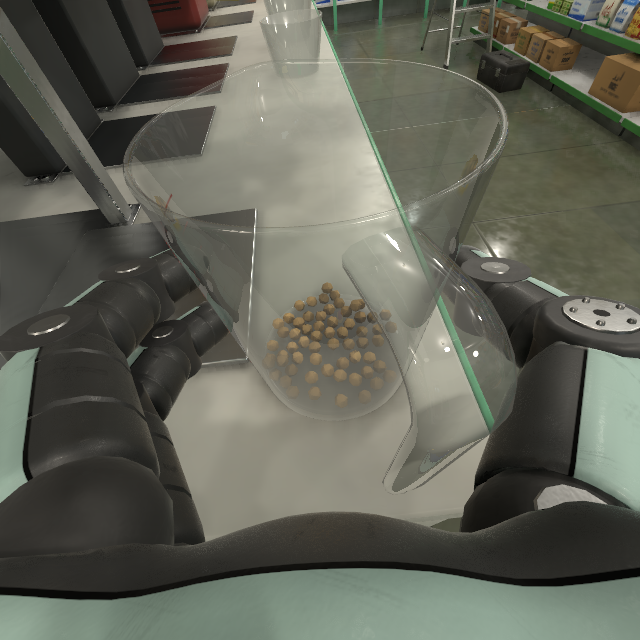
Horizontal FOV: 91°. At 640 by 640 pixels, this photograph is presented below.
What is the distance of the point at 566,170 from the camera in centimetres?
183.9

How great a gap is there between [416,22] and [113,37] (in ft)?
17.319

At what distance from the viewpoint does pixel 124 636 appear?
0.026m

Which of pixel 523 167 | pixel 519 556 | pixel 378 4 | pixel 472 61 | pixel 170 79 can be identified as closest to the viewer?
pixel 519 556

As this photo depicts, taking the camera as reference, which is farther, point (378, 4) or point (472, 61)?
point (378, 4)

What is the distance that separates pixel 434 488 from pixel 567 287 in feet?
5.057

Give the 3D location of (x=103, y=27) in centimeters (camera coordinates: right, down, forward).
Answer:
(-38.2, -51.6, 55.5)

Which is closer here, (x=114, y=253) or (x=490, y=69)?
(x=114, y=253)

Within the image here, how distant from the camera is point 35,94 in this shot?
24.2 centimetres

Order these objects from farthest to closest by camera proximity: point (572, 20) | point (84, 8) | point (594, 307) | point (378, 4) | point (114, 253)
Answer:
point (378, 4) > point (572, 20) > point (84, 8) > point (114, 253) > point (594, 307)

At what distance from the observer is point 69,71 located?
0.458m

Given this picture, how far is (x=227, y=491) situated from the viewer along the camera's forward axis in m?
0.171

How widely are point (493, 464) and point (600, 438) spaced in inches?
0.70

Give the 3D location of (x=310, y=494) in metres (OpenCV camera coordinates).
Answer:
(-0.005, 0.092, 0.166)

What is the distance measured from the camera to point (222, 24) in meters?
0.910

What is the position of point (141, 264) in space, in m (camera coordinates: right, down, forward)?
(-0.069, -0.022, 0.122)

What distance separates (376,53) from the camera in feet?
11.620

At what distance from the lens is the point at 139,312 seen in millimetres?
106

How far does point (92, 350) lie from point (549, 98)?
135.89 inches

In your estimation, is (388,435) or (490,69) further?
(490,69)

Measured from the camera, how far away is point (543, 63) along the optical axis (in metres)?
2.507

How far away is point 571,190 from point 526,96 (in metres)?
1.345

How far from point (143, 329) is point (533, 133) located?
2828 millimetres
